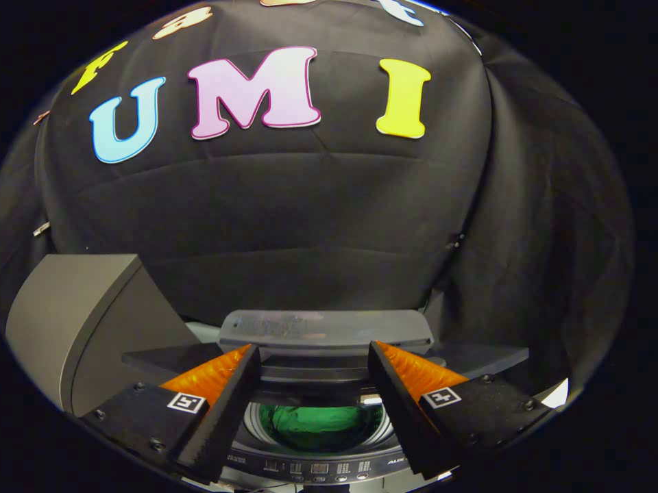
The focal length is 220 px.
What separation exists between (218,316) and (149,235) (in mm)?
519

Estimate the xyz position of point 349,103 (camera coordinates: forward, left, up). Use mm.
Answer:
(472, -63, 445)

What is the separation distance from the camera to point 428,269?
0.807m

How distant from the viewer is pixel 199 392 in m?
0.068

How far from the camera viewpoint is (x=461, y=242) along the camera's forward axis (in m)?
0.737

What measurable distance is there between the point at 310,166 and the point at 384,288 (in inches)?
22.88

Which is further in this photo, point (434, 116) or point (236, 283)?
point (236, 283)

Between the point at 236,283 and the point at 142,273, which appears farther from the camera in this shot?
the point at 236,283

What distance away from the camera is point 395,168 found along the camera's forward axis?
592 mm

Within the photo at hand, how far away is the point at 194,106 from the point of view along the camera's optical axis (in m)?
0.398

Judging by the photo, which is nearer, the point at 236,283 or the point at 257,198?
the point at 257,198

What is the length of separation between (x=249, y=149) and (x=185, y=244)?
1.395ft

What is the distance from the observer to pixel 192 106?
39.7 cm

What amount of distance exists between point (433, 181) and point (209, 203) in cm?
70.4

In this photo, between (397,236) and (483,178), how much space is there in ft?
1.381

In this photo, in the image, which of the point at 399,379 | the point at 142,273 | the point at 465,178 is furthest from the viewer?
the point at 465,178

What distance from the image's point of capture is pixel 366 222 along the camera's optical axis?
671 mm

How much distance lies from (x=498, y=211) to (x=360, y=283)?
0.589 metres

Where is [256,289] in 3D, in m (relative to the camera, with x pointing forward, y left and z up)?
(0.791, 0.275, -0.189)

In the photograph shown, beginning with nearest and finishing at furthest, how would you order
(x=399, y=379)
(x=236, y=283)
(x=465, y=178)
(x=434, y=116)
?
1. (x=399, y=379)
2. (x=434, y=116)
3. (x=465, y=178)
4. (x=236, y=283)

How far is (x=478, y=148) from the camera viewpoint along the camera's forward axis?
1.853 feet

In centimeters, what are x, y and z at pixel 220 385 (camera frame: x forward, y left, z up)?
(7.9, 5.3, -8.1)

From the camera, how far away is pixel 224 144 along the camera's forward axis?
494 millimetres
